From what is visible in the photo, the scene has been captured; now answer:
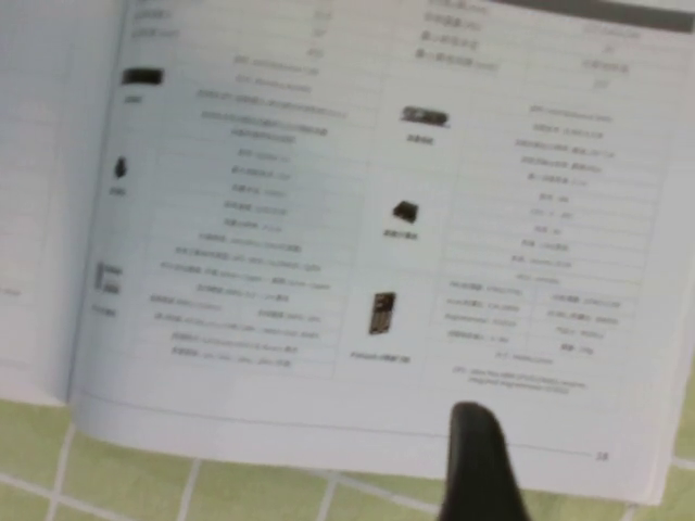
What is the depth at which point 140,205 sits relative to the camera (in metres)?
0.219

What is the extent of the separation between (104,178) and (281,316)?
75mm

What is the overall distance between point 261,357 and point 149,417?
4.5 centimetres

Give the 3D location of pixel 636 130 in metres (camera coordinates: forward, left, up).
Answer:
(0.210, -0.092, 0.046)

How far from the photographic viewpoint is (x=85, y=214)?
0.734ft

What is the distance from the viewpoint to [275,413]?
0.221m

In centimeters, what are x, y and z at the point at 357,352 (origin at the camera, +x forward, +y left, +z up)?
(21.7, -0.4, -2.5)

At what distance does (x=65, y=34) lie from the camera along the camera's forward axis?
22.0 cm

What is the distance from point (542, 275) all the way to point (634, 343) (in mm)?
38

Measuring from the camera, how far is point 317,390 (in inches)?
8.61

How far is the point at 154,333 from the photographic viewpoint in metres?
0.222

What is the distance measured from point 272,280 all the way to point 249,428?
0.168 feet

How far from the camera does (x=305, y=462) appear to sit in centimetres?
22.2

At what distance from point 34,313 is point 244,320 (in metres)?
0.077

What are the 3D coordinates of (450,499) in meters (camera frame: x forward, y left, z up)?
(0.084, -0.013, -0.028)

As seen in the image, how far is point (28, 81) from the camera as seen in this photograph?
0.223 m

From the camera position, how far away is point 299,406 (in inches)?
8.66

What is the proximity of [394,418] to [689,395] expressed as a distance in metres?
0.096
